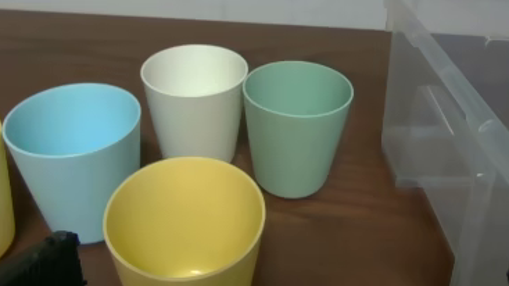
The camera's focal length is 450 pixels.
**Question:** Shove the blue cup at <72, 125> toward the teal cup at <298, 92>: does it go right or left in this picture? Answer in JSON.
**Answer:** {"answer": "right"}

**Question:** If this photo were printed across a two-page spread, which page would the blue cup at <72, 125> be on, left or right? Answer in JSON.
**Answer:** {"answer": "left"}

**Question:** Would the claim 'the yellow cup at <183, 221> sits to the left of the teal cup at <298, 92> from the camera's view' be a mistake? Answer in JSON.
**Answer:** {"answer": "no"}

